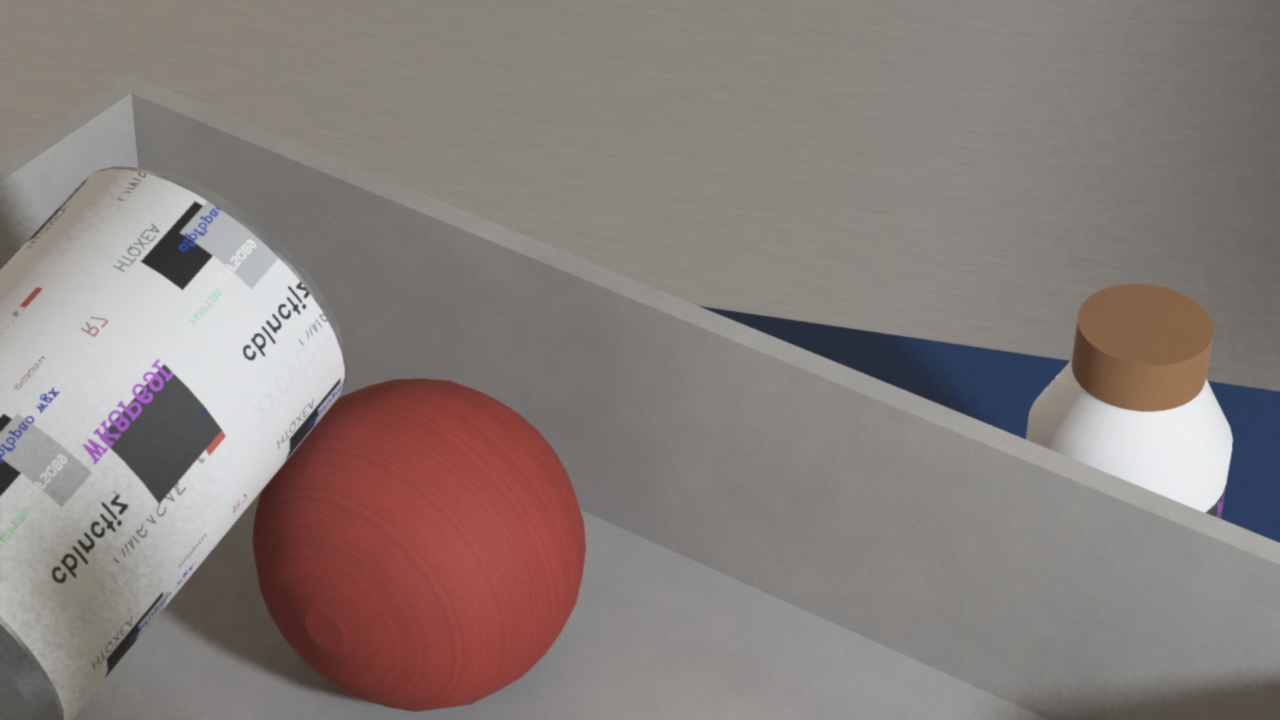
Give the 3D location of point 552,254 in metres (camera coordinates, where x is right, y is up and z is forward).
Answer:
(-0.021, 0.025, 0.757)

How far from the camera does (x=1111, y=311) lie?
703 mm

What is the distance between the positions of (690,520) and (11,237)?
0.604 feet

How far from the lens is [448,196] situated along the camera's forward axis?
203.5 centimetres

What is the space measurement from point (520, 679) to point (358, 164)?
134.2 cm

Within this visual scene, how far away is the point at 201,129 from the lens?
0.80 metres

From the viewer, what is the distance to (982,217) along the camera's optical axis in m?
2.03

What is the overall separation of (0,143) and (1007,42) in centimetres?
69.0

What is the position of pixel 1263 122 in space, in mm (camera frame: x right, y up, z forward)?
(418, 159, 2120)

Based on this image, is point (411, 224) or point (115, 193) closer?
point (115, 193)

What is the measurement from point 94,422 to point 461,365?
160 millimetres

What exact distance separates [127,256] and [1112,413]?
21.7cm

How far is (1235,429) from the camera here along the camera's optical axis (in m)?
0.83

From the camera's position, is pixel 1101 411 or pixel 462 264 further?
pixel 462 264

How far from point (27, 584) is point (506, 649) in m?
0.12

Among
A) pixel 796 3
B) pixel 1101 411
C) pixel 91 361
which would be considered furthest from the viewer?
pixel 796 3

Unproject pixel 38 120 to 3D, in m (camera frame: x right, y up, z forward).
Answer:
(-0.399, 0.159, 2.096)

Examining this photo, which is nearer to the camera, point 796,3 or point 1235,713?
point 1235,713

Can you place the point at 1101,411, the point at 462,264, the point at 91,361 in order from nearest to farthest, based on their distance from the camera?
the point at 91,361, the point at 1101,411, the point at 462,264

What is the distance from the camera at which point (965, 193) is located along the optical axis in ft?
6.72

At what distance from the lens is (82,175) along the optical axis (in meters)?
0.81

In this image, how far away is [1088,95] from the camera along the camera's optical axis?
7.031ft

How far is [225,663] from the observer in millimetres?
747
